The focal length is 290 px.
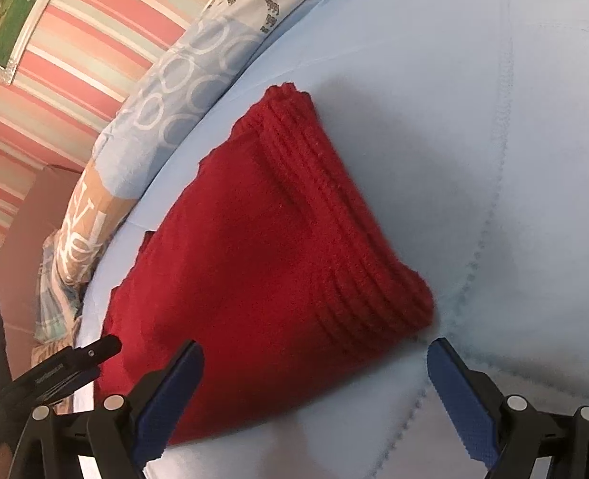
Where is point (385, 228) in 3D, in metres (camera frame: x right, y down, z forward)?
(0.046, -0.006, 0.145)

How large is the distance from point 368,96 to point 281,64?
8.80 inches

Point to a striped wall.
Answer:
[27, 114]

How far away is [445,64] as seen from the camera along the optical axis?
0.521ft

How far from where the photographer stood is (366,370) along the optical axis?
0.120m

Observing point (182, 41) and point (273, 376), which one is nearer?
point (273, 376)

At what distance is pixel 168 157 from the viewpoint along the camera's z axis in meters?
0.585

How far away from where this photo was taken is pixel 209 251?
18.9 cm

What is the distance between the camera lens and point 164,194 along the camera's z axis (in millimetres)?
474

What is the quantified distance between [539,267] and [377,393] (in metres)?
0.086

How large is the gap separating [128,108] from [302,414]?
705 mm

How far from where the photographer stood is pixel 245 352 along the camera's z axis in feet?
0.497

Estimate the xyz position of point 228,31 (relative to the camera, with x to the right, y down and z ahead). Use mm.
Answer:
(-127, -382, 431)

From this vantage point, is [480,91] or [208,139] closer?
[480,91]

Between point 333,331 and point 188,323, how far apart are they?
0.122 metres

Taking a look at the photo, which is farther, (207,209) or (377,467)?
(207,209)

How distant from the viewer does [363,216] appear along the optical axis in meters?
0.132

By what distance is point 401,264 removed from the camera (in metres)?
0.112
